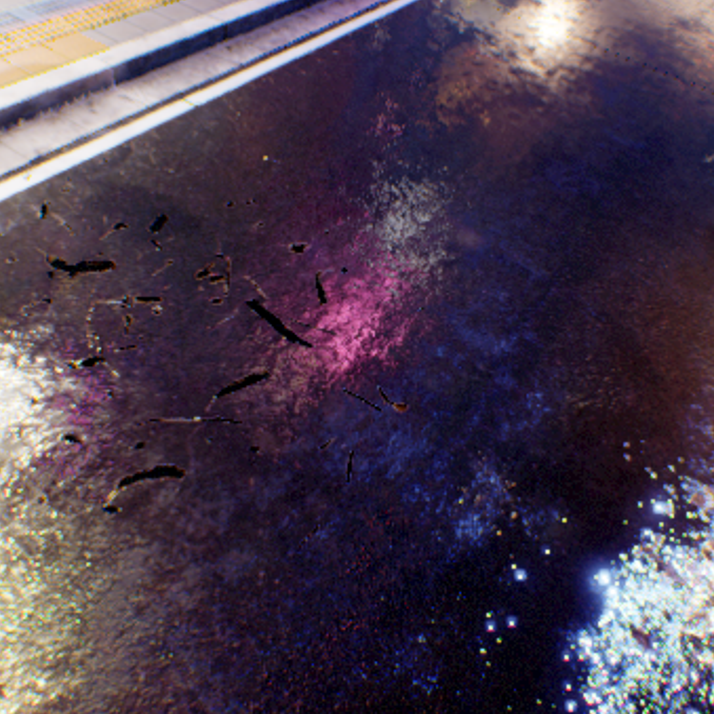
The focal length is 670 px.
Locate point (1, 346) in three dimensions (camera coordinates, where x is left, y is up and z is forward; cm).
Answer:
(191, 7, 370)

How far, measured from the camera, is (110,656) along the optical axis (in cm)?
278

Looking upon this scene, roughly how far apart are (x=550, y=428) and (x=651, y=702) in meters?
1.43

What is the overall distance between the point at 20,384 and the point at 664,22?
9.33m

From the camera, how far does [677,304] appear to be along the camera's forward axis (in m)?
4.80

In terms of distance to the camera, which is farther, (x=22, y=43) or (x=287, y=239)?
(x=22, y=43)

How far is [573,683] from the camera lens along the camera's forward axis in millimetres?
2947

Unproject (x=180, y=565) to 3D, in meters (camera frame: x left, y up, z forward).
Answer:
(0.77, -0.91, 3.05)

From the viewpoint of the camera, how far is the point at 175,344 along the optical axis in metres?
3.89

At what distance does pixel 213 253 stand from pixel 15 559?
7.18 ft

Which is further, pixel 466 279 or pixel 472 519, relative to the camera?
pixel 466 279

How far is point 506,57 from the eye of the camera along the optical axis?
23.9 ft

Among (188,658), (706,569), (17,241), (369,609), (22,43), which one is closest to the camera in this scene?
(188,658)

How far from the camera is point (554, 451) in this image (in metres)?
3.76

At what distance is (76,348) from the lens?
3.77 m

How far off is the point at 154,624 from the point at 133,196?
2.97m

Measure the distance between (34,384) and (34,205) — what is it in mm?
1545

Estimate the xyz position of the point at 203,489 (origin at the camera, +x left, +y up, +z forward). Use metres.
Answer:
(0.73, -0.63, 3.31)

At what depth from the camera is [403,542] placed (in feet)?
10.7

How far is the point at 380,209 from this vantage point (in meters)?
5.04

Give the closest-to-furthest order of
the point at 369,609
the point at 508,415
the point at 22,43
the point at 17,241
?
the point at 369,609 < the point at 508,415 < the point at 17,241 < the point at 22,43

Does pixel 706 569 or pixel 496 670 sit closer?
pixel 496 670

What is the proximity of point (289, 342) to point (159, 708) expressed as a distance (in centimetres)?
200
